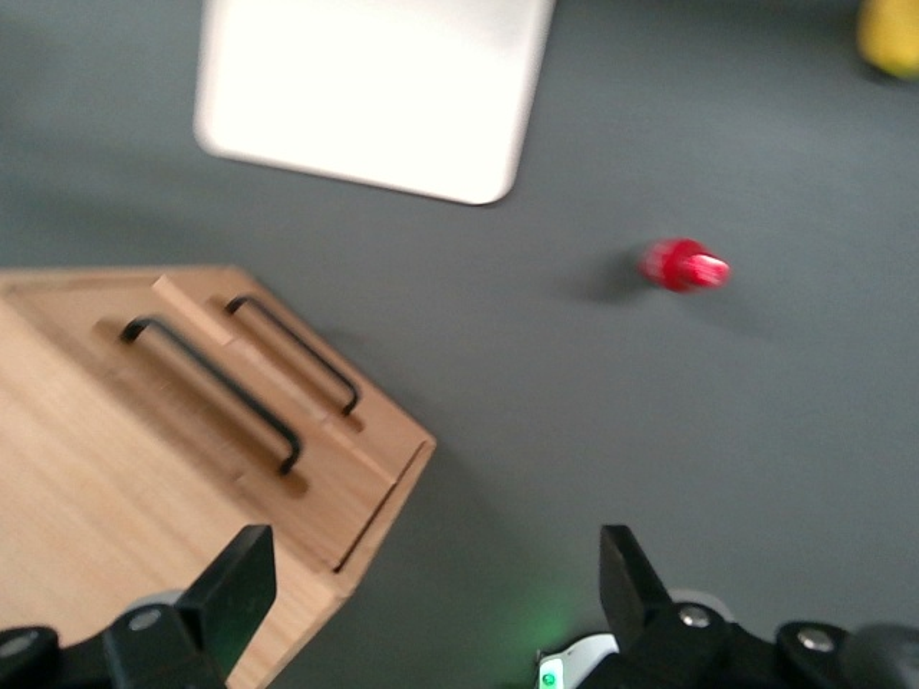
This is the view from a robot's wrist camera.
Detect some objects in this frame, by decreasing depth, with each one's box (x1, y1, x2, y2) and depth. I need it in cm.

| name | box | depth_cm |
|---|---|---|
| white tray | [195, 0, 554, 204] | 63.3 |
| red bottle | [640, 238, 731, 291] | 50.4 |
| wooden drawer box | [0, 267, 435, 688] | 38.5 |

